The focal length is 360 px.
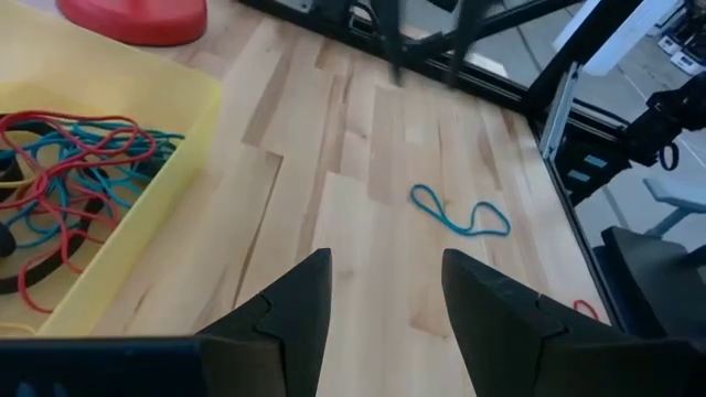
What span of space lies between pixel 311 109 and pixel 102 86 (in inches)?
7.83

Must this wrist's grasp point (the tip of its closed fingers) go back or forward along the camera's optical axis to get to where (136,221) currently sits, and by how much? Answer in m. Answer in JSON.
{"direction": "forward", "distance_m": 0.091}

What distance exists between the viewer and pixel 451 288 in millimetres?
97

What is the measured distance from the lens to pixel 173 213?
0.885 feet

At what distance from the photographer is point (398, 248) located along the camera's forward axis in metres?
0.327

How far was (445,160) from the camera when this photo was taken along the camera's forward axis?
17.39 inches

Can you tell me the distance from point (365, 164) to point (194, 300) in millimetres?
217

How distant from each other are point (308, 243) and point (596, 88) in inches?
160.41

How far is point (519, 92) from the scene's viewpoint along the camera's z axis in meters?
0.611

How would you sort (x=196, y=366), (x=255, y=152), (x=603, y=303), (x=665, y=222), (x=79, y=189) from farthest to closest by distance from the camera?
(x=665, y=222) → (x=603, y=303) → (x=255, y=152) → (x=79, y=189) → (x=196, y=366)

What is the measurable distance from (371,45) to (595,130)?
43.1 cm

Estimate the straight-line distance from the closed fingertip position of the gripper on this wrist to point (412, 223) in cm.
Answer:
24.8

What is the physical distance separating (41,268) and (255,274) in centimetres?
12.3

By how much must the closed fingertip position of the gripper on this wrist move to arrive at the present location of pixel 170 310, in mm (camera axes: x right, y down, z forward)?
(-129, 50, 117)

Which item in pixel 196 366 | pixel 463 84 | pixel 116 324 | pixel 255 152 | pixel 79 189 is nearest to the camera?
pixel 196 366

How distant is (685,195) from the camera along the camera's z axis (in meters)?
1.101

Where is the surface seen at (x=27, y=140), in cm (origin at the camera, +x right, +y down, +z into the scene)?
(-23.4, -4.4, 25.2)

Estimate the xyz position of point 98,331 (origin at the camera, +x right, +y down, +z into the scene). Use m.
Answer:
(-0.150, 0.076, 0.206)

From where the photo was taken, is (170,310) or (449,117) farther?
(449,117)

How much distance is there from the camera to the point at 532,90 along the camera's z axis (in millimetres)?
587

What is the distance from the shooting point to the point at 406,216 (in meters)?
0.356

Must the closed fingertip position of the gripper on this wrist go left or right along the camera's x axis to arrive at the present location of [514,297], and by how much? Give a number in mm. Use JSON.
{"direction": "right", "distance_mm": 23}

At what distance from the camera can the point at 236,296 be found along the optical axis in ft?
0.812

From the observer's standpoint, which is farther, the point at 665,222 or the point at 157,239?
the point at 665,222

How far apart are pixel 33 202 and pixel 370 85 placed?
384mm

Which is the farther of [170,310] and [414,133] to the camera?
[414,133]

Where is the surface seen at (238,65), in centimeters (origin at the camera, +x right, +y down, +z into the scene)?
(-13.7, -16.0, 41.6)
